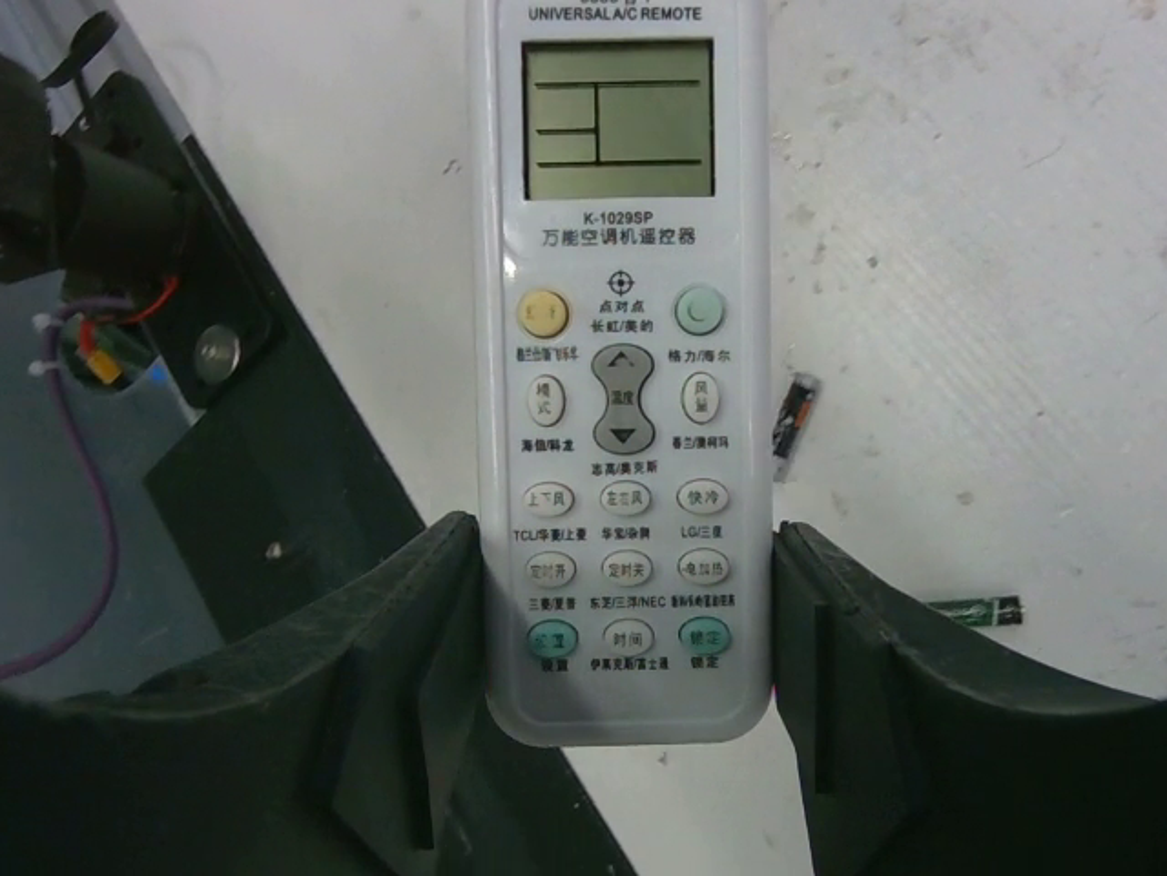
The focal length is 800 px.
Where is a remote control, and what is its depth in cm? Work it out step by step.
Location: (619, 83)
Opposite edges: (480, 374), (768, 368)
Apparent size = √((768 − 480)² + (374 − 368)²) = 288 px
Actual size ≈ 4.6 cm
Depth = focal length × actual size / apparent size = 800 × 4.6 / 288 = 12.8 cm
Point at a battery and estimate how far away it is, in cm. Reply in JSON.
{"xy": [806, 384], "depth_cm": 30.2}
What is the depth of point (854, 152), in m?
0.306
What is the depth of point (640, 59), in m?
0.125
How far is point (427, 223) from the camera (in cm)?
37.4
